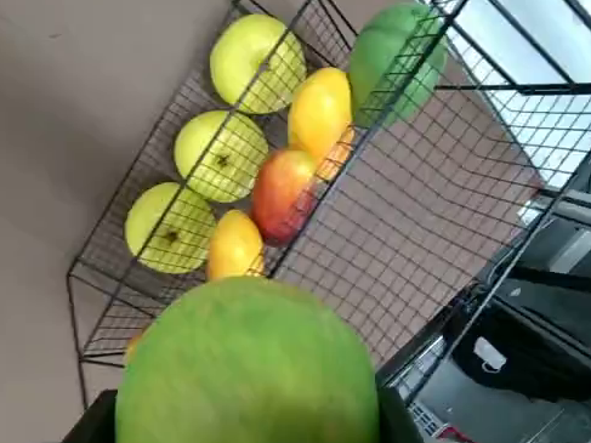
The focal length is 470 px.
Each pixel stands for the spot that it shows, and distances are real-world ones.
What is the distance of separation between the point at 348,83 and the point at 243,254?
0.187m

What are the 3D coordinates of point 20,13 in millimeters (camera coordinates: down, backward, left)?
(-237, -526, 314)

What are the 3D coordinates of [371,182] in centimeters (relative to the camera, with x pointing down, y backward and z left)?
(-5.7, -69.4, -11.2)

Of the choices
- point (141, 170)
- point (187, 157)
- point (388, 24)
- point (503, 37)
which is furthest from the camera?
point (503, 37)

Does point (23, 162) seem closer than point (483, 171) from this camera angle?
Yes

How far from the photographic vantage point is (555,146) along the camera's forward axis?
762mm

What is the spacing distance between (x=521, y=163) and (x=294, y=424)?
753 mm

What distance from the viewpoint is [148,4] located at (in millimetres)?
561

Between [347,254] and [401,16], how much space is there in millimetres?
399

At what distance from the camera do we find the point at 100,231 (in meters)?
0.604

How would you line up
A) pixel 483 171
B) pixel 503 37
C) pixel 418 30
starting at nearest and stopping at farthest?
pixel 418 30
pixel 503 37
pixel 483 171

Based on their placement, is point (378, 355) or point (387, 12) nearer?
point (387, 12)

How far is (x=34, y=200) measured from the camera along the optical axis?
0.576 metres

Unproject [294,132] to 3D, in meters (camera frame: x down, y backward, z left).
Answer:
(-0.084, -0.449, 0.001)

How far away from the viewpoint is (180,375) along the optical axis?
11.1cm

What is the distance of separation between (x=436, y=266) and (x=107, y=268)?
19.66 inches

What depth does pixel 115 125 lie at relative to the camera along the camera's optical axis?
583 mm

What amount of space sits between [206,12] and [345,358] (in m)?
0.558

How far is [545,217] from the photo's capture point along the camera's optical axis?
262 millimetres

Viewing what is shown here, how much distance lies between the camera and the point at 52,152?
569mm

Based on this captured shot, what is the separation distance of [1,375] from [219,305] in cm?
65.0

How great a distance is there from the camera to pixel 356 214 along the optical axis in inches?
27.55

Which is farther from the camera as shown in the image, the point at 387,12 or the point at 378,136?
the point at 378,136
